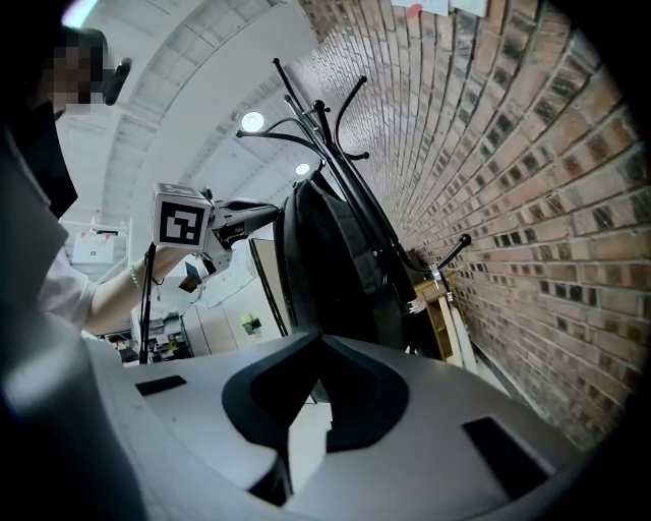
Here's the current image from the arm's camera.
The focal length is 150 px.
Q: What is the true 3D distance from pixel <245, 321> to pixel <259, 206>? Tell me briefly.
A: The direct distance between pixel <245, 321> and pixel <259, 206> works out to 145.9 cm.
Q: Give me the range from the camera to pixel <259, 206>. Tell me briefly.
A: Along the camera's viewing axis, pixel <259, 206> is 26.3 cm out.
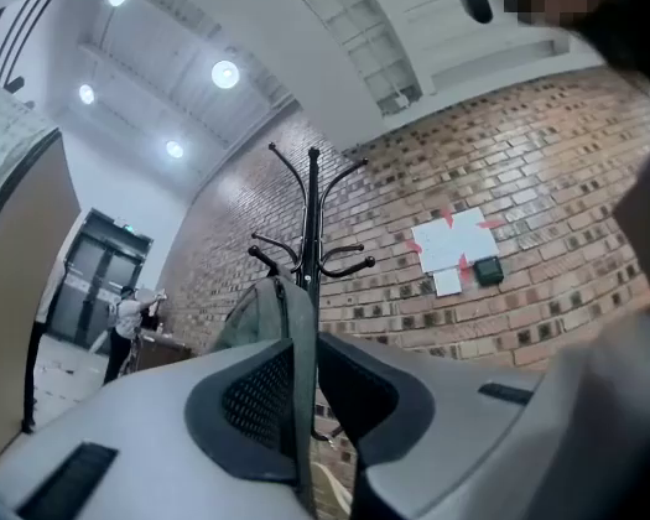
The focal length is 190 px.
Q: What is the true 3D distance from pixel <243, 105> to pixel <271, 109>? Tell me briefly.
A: The direct distance between pixel <243, 105> and pixel <271, 109> works out to 58.8 cm.
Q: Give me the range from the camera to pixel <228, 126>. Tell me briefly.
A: Along the camera's viewing axis, pixel <228, 126> is 293.1 cm out.
